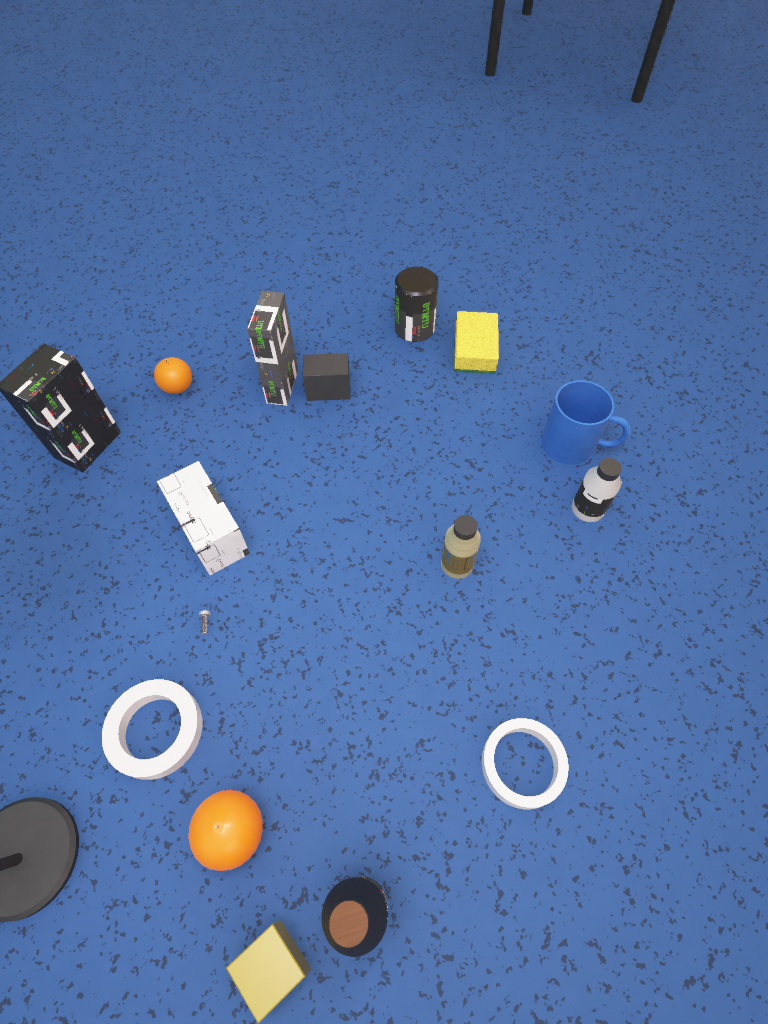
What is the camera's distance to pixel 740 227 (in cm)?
126.7

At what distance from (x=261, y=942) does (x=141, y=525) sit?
1.860ft

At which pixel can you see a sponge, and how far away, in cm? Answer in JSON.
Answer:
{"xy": [476, 342], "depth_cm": 105.2}

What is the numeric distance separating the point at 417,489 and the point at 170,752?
0.495 meters

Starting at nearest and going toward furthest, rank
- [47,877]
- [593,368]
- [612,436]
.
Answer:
[47,877], [612,436], [593,368]

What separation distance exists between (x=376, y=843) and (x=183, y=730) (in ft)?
0.872

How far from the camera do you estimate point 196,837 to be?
64.7 cm

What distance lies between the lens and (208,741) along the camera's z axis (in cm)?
75.9

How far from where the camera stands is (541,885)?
679 mm

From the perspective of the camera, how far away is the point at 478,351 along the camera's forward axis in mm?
1041

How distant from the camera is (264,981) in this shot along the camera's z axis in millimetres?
593

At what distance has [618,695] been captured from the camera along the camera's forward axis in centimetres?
78.4

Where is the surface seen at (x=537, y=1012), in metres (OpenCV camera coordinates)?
(0.157, 0.512, 0.623)

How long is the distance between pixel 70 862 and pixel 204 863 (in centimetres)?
16.5

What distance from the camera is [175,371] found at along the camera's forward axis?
1.005 meters

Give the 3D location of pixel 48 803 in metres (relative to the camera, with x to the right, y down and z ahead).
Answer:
(-0.391, 0.339, 0.710)

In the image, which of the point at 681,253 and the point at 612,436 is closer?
the point at 612,436

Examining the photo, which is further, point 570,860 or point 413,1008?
point 570,860
